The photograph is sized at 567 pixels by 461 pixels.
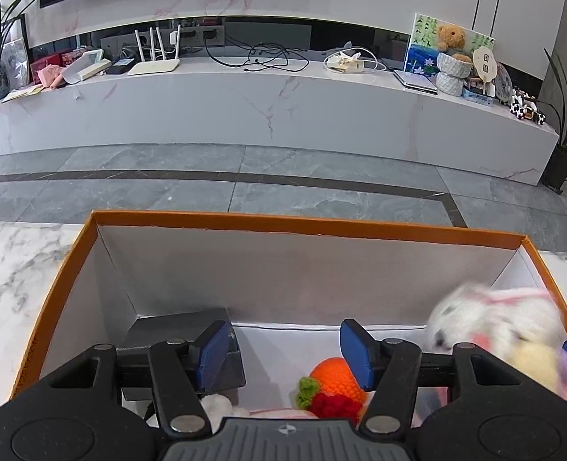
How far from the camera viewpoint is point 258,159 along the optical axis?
121.7cm

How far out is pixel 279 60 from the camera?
47.55 inches

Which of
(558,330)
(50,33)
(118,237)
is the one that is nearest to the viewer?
(558,330)

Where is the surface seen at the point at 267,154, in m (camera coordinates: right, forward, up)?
(-0.059, 1.242, 0.288)

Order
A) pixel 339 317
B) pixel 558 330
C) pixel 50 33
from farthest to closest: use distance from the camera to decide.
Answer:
pixel 50 33, pixel 339 317, pixel 558 330

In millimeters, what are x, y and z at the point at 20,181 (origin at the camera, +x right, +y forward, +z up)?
(-1136, 1096, 228)

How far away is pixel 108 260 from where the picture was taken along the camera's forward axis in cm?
19.8

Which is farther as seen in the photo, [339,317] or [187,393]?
[339,317]

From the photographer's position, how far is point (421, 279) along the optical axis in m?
0.216

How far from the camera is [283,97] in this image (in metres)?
1.143

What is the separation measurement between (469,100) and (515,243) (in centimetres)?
125.1

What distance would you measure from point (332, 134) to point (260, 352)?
3.670ft

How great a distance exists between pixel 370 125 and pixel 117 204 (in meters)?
0.952

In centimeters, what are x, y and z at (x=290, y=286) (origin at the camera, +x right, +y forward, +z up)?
(0.5, 21.9, -3.7)

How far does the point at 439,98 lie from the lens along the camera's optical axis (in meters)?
1.095

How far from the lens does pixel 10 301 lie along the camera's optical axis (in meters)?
0.250

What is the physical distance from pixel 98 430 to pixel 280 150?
1269mm

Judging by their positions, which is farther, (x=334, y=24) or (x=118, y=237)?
(x=334, y=24)

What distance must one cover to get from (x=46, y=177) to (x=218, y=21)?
0.957 m

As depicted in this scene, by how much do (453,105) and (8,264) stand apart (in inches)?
54.24

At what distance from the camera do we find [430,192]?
45.00 inches

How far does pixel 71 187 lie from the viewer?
106.4 cm

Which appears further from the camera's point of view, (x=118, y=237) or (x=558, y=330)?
(x=118, y=237)
